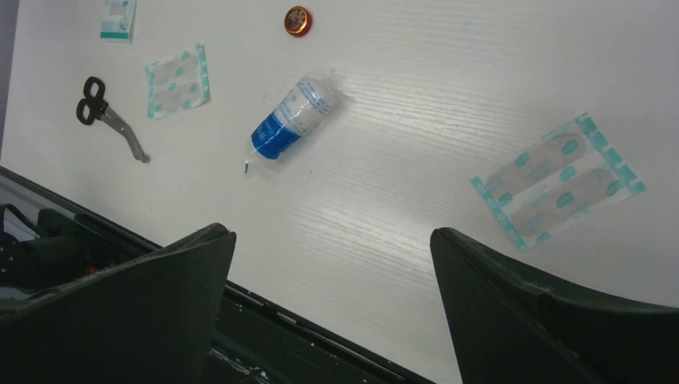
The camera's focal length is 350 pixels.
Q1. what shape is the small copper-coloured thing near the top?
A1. It's round, like a small disc.

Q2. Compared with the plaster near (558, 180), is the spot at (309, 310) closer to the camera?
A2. No

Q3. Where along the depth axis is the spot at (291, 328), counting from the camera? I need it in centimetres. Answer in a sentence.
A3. The image puts the spot at (291, 328) at a depth of 33.7 centimeters.

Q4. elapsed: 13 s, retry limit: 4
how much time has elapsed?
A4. 13 s have elapsed.

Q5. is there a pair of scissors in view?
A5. Yes, there's a pair of scissors on the left side.

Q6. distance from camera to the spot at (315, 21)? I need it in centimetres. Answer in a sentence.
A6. From where the picture was taken, the spot at (315, 21) is about 31.4 centimeters away.

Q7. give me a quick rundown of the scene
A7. A pale table seen from above, with two dark gripper fingers at the bottom of the frame. On it are scissors with dark handles, a blue and white item in clear wrap, a small copper-coloured round object and a few flat packets with teal markings. Some dark equipment sits past the table edge at lower left.

